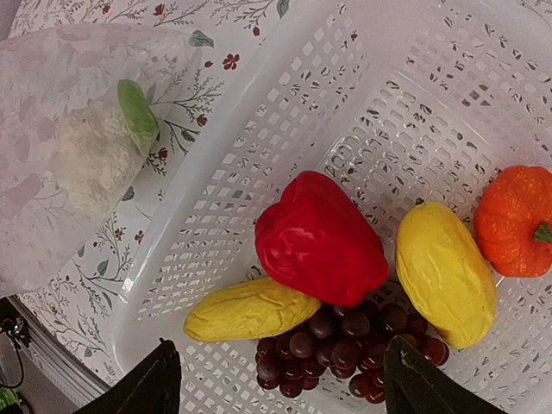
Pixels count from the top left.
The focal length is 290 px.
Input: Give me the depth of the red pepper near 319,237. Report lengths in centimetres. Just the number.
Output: 16.3
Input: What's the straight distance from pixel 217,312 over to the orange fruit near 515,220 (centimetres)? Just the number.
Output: 22.0
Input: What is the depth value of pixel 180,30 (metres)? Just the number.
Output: 0.255
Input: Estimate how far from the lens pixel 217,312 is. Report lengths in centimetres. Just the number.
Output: 21.4
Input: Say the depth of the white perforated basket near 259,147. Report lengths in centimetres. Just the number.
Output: 16.6
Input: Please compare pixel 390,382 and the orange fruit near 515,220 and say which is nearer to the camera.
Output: pixel 390,382
